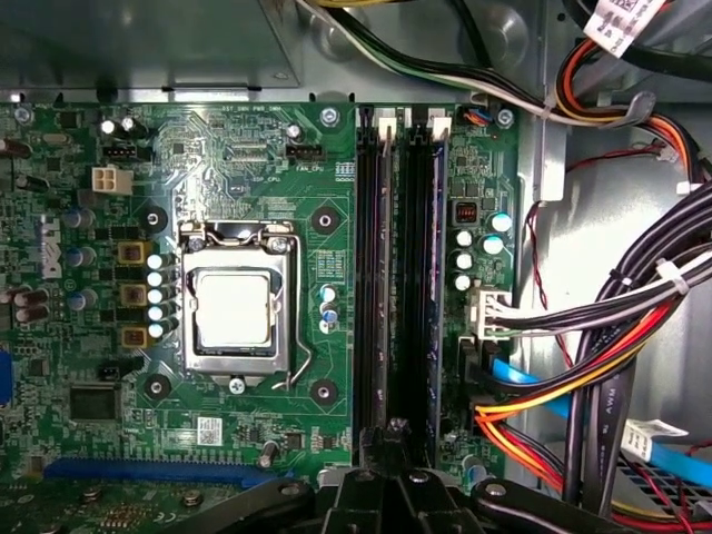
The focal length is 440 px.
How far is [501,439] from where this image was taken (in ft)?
0.519

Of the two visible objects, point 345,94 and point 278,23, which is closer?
point 278,23

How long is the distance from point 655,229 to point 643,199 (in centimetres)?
7.2

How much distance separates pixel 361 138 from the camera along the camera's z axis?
182mm

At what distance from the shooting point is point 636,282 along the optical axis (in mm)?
138

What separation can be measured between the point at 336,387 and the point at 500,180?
11.3 centimetres

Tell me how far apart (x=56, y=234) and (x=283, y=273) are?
0.104 meters

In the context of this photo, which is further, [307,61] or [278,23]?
[307,61]

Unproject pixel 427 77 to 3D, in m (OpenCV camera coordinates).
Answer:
(0.030, -0.080, 0.180)

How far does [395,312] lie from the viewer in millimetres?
187

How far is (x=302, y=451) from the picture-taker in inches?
7.73

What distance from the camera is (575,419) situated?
0.144 m

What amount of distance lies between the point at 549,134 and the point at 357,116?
3.22 inches

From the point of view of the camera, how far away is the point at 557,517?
0.087m

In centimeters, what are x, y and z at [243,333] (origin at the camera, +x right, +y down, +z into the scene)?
(-4.8, 2.6, 18.8)

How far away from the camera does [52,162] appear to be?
0.624ft

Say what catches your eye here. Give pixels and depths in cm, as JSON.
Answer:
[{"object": "green motherboard", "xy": [224, 156], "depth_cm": 18.8}, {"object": "processor socket", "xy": [231, 310], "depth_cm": 18.7}]
